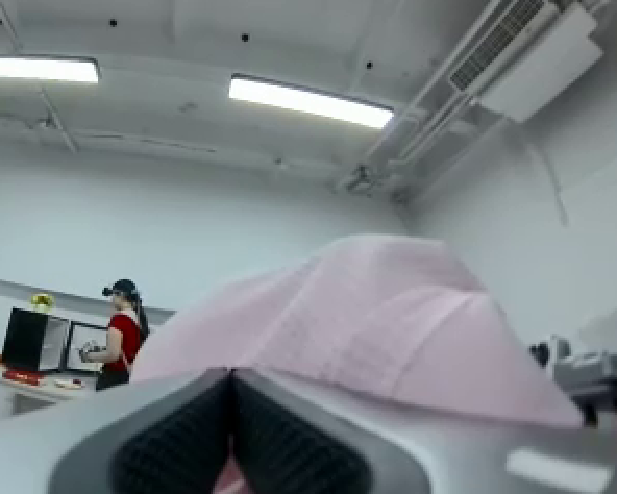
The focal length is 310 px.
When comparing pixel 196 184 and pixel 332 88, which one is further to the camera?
pixel 196 184

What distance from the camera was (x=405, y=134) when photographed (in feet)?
9.574

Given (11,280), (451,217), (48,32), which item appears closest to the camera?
(48,32)

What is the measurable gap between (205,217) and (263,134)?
3.191 feet

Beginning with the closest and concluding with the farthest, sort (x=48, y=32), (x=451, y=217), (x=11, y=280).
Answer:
(x=48, y=32) → (x=11, y=280) → (x=451, y=217)

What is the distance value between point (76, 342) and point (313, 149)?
2.738 metres

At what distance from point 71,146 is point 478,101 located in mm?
3473

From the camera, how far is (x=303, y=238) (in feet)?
10.285

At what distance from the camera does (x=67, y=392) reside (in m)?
1.459

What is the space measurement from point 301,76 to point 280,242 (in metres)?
1.526

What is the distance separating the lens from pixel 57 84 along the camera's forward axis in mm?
1916

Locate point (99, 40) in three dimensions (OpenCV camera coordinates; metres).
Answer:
(-1.454, -1.523, 1.646)

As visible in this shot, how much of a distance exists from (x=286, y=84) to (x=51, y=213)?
2429 mm

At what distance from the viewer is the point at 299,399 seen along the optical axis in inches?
3.69

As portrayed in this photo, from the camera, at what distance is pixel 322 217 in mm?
3274

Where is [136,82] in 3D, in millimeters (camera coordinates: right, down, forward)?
(-1360, -1367, 2092)

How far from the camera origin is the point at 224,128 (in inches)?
106.27

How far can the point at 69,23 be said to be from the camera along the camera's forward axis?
1.537 m

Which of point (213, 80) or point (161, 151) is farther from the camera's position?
point (161, 151)

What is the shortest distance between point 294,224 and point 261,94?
1520mm

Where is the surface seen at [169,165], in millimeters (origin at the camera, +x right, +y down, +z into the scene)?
(-1355, -809, 2831)

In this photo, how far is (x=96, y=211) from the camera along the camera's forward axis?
8.047ft

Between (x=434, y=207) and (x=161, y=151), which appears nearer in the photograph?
(x=161, y=151)
